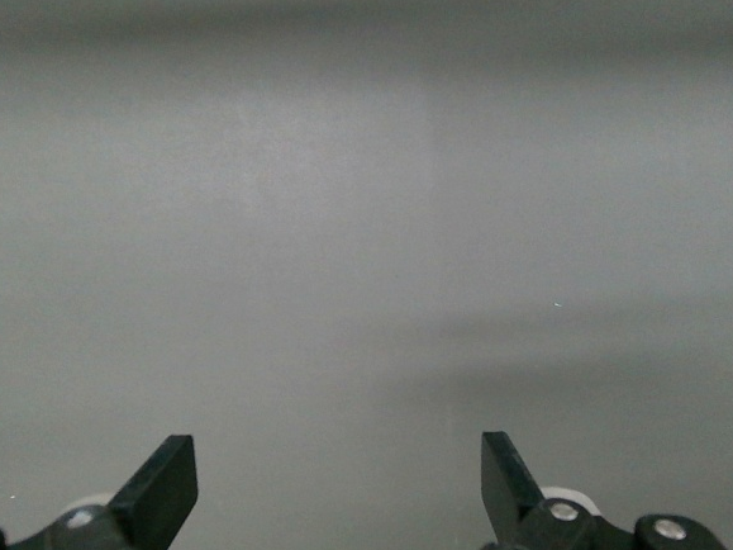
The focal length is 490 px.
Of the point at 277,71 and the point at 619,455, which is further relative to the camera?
the point at 619,455

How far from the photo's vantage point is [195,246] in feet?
1.916

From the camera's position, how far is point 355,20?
1.795 feet

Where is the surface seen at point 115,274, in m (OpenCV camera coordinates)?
(-0.302, -0.001, 0.591)

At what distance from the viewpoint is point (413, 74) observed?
553 millimetres

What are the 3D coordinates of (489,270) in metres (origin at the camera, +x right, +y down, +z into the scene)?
(0.145, -0.005, 0.578)

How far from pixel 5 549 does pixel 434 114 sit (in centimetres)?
53.7

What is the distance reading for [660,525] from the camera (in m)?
0.098

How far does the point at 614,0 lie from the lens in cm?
53.7

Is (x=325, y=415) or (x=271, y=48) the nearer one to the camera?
(x=271, y=48)

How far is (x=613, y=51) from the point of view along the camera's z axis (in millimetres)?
543

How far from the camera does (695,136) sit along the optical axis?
1.810ft

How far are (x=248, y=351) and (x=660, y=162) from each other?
53.1cm

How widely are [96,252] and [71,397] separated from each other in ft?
0.614

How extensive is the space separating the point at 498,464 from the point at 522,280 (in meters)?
0.476

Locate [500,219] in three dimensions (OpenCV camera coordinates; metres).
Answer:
(0.156, -0.064, 0.570)

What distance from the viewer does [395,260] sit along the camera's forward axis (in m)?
0.579

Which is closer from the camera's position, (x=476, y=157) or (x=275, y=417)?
(x=476, y=157)

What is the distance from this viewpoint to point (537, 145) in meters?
0.558

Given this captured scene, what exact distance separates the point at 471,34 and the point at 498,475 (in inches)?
20.95

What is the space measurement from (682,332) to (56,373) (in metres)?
0.769
